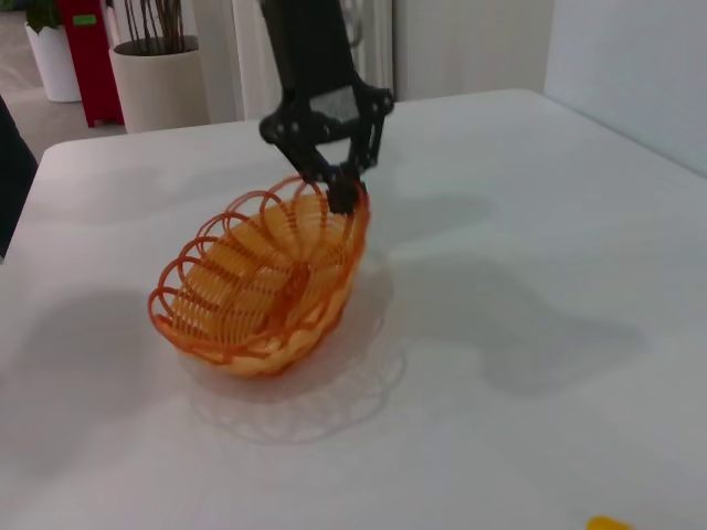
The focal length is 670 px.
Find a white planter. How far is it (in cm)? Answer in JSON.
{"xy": [50, 44], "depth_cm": 338.2}
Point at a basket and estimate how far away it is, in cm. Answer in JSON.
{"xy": [254, 293], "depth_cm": 43.6}
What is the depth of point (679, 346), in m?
0.395
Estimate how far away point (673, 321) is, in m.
0.417
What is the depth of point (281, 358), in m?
0.360
